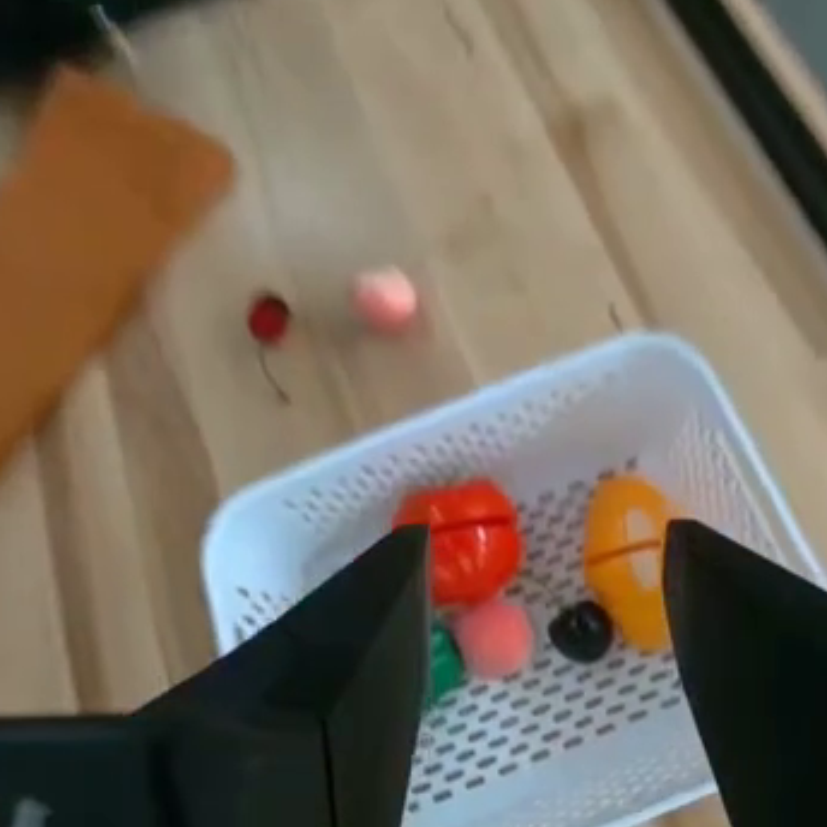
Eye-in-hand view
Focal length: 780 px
Q1. Which lateral direction should the end effector move to line up with the red tomato at x=462, y=537?
Options: right | left
A1. left

Q2. left or right: the dark berry at x=582, y=628 position relative to gripper in the image?
Options: right | left
A2. right

